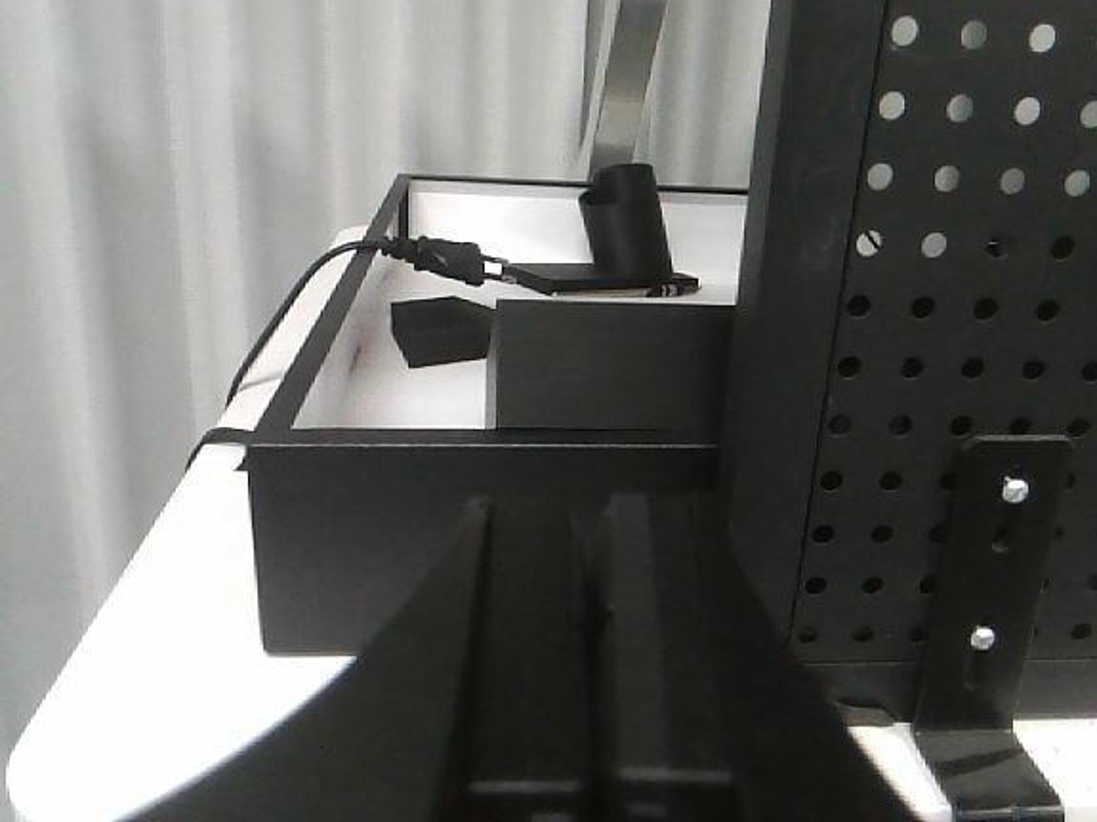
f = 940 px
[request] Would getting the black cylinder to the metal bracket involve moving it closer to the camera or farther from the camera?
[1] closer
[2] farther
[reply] [1] closer
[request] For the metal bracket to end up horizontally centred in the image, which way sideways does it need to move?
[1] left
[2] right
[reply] [1] left
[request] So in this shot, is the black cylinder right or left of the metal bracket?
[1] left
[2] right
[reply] [1] left
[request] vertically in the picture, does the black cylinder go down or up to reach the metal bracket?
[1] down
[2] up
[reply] [1] down
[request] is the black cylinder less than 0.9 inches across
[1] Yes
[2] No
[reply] [2] No
